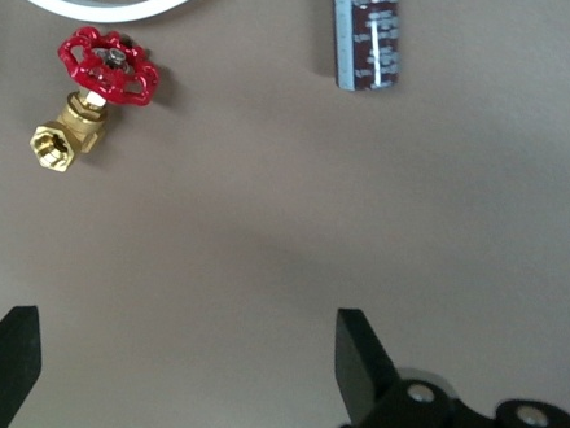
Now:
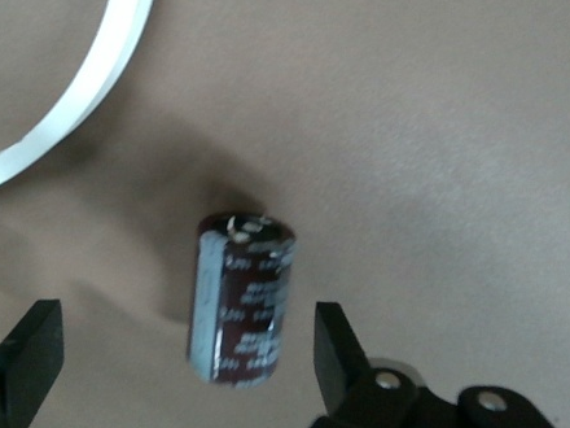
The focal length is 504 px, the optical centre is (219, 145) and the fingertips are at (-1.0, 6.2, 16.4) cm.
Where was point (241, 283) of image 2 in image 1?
[364, 14]
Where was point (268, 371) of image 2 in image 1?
[392, 78]
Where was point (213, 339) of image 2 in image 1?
[352, 59]
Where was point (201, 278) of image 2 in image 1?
[338, 20]
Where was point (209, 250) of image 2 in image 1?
[341, 1]
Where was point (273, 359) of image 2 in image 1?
[396, 70]
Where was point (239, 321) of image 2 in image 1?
[366, 41]
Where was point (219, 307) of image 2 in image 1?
[353, 36]
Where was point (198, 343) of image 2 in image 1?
[343, 66]
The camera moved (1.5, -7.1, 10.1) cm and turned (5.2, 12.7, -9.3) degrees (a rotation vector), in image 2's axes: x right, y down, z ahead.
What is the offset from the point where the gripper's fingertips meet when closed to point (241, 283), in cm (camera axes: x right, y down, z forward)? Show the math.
In image 1: (364, 14)
Lens distortion: small
Without the rotation = (364, 14) rotated by (-5.2, -12.7, 9.3) degrees = (262, 81)
Shift in y = 81 - 283 = -202 px
Pixels from centre = 81 - 145 = -64 px
Depth = (focal length * move down - pixels from centre * move ahead) / shift = (504 * (-7.1) - (-64) * 10.1) / (-202) = (-3578.4 - (-646.4)) / (-202) = -2932 / (-202) = 14.5 cm
Right of the camera = (x - centre x) * depth / focal length = (241 - 219) * 14.5 / 504 = 0.6 cm
Down from the camera = (y - centre y) * depth / focal length = (283 - 145) * 14.5 / 504 = 4.0 cm
From the fingertips = (right, down, depth) - fingertips = (0.6, 4.0, 14.5) - (-1.0, 6.2, 16.4) = (1.6, -2.2, -1.9) cm
Between the fingers? no
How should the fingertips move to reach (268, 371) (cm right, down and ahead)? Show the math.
In image 1: (392, 78)
Lens distortion: small
Without the rotation = (392, 78) rotated by (-5.2, -12.7, 9.3) degrees = (278, 145)
Shift in y = 145 - 371 = -226 px
Pixels from centre = 145 - 145 = 0 px
Depth = (focal length * move down - pixels from centre * move ahead) / shift = (504 * (-7.1) - 0 * 10.1) / (-226) = (-3578.4 - 0) / (-226) = -3578.4 / (-226) = 15.8 cm
Right of the camera = (x - centre x) * depth / focal length = (268 - 219) * 15.8 / 504 = 1.5 cm
Down from the camera = (y - centre y) * depth / focal length = (371 - 145) * 15.8 / 504 = 7.1 cm
From the fingertips = (right, down, depth) - fingertips = (1.5, 7.1, 15.8) - (-1.0, 6.2, 16.4) = (2.5, 0.9, -0.6) cm
Between the fingers? maybe
